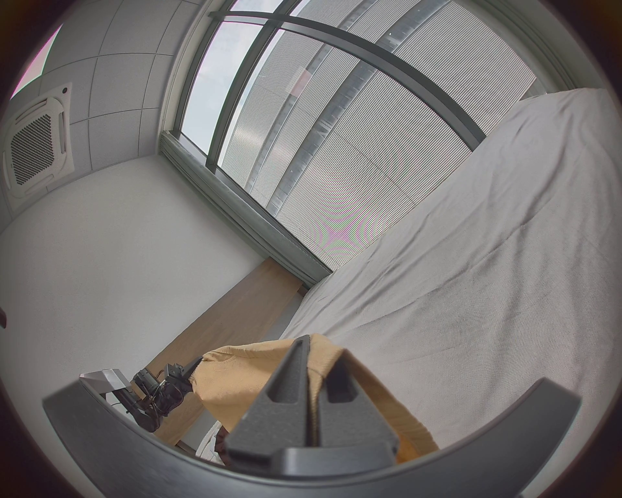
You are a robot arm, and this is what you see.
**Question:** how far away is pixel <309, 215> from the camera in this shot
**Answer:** 1.26 metres

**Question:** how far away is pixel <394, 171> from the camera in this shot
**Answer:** 0.88 metres

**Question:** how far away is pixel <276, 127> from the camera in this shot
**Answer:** 1.05 metres

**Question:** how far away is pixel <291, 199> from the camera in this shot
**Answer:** 1.27 metres

